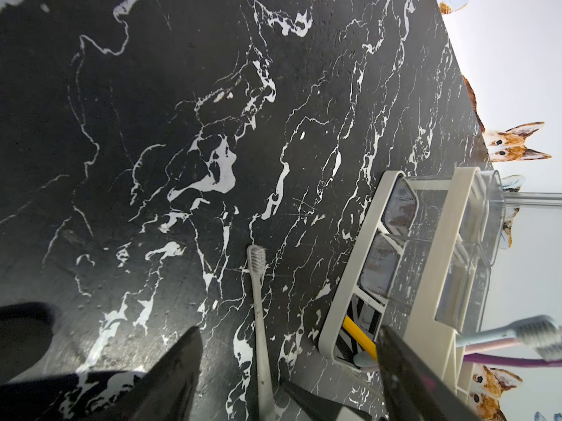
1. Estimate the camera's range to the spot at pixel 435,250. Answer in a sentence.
That's 21.1 cm.
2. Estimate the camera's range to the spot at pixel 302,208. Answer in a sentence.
That's 22.4 cm.
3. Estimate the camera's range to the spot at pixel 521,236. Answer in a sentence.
That's 70.4 cm.
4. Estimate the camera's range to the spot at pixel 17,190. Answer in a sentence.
That's 11.8 cm.
